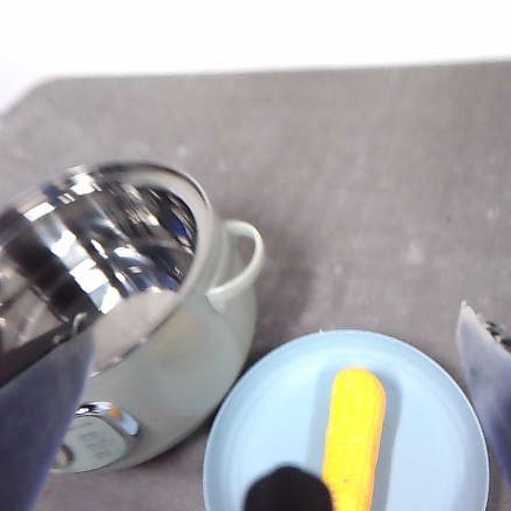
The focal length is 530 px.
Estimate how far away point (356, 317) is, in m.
0.47
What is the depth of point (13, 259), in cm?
46.8
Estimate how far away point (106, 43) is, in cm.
89.0
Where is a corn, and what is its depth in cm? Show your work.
Pixel: (355, 423)
Edge pixels: (326, 436), (380, 443)
Size in pixels = √((380 − 326)² + (443 − 436)²) = 54 px
Physical size ≈ 3.7 cm
Depth = focal length × physical size / size in pixels = 530 × 3.7 / 54 = 36.3 cm
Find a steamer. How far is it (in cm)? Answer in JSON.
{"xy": [107, 300], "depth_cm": 52.3}
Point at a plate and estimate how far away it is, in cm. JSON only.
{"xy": [423, 417], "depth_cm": 39.3}
